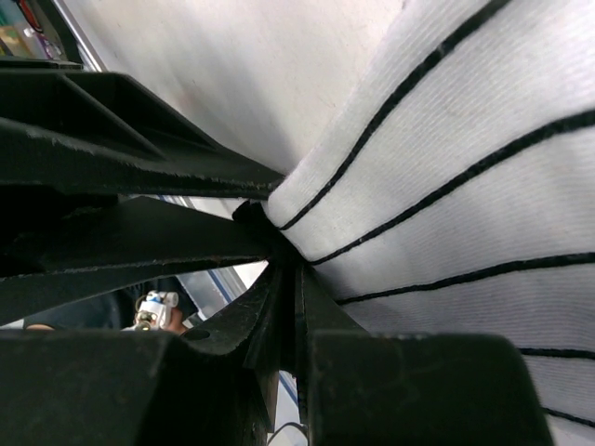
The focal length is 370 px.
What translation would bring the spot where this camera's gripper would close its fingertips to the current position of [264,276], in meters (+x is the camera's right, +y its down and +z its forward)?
(-0.008, 0.000, -0.028)

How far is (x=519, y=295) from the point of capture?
2.89 inches

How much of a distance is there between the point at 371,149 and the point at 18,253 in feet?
0.343

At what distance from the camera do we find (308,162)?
0.309ft

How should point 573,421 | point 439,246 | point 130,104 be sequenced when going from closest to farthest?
point 573,421, point 439,246, point 130,104

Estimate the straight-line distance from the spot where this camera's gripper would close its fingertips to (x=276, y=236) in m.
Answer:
0.019

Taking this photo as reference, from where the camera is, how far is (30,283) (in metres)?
0.106

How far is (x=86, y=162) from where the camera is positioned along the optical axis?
0.094 m

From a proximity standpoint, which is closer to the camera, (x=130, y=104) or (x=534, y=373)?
(x=534, y=373)

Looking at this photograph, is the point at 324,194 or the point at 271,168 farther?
the point at 271,168

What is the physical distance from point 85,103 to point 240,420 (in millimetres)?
107

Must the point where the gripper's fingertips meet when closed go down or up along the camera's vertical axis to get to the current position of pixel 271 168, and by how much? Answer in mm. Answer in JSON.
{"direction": "up", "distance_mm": 37}

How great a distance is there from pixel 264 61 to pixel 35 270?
88mm

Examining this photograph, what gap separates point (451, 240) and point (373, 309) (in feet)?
0.143

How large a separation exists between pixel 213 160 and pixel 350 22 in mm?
67

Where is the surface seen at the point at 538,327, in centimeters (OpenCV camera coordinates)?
(4.8, 2.2, 7.4)

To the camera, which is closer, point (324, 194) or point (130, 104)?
point (324, 194)

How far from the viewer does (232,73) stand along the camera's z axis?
11.5cm

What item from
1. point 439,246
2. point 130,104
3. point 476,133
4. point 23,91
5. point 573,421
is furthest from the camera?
point 130,104

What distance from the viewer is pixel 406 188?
0.078 metres

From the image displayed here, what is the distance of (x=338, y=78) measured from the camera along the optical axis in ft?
0.262

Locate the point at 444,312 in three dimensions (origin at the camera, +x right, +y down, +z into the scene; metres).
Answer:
(0.036, 0.023, 0.093)

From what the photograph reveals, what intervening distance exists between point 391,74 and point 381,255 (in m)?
0.047

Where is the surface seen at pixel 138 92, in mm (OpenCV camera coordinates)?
(-61, -47, 133)

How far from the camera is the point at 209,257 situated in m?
0.123

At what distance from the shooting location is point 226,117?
0.451ft

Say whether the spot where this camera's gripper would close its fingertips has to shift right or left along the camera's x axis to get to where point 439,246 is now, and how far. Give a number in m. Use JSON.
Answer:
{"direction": "right", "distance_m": 0.035}
